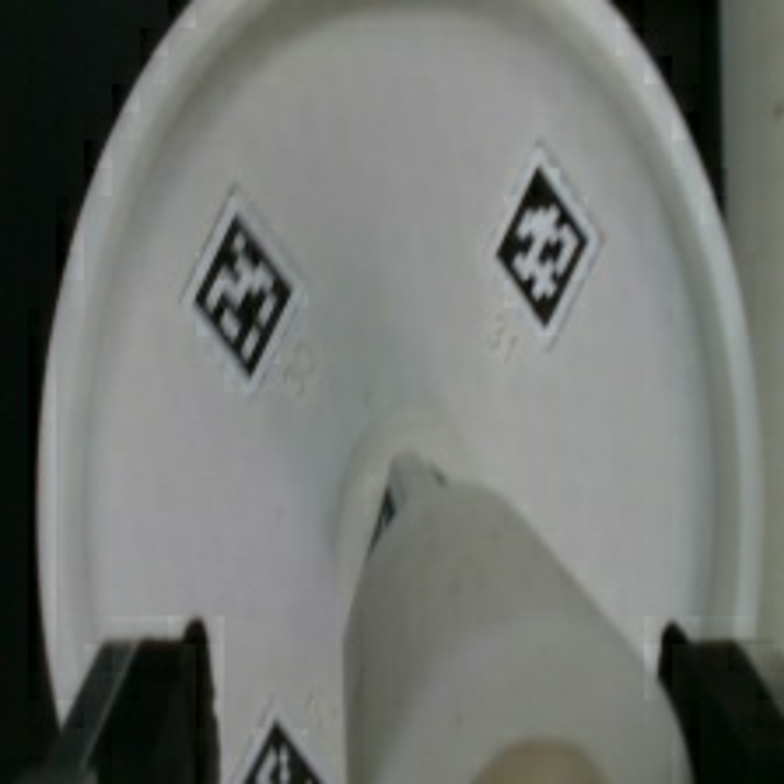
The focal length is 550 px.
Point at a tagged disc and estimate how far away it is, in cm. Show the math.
Position in the image: (386, 281)
Edges: (47, 392), (750, 392)
Apparent size = 750 - 47 = 703 px
Physical size: about 19.5 cm
Depth = focal length * physical size / apparent size = 550 * 19.5 / 703 = 15.3 cm
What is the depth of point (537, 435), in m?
0.167
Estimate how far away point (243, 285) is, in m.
0.159
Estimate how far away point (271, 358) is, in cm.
16.1
